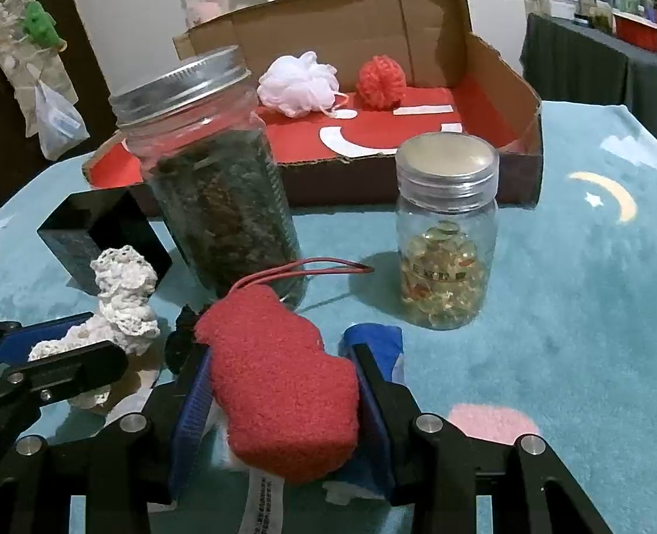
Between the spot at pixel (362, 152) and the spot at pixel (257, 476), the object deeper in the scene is the spot at pixel (362, 152).
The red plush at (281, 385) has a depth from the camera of 9.5 cm.
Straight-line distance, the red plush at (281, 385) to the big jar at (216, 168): 8.1 cm.
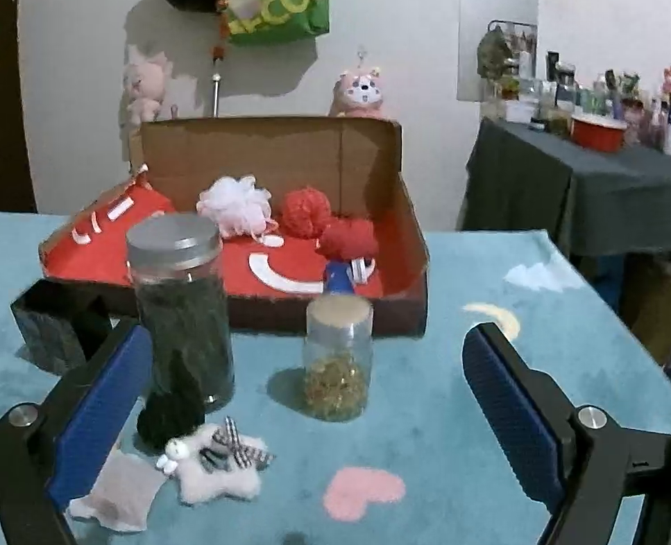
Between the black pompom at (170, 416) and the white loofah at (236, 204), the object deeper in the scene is the white loofah.
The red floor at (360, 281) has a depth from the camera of 43.0 cm.
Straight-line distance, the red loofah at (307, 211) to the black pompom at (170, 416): 32.0 cm.
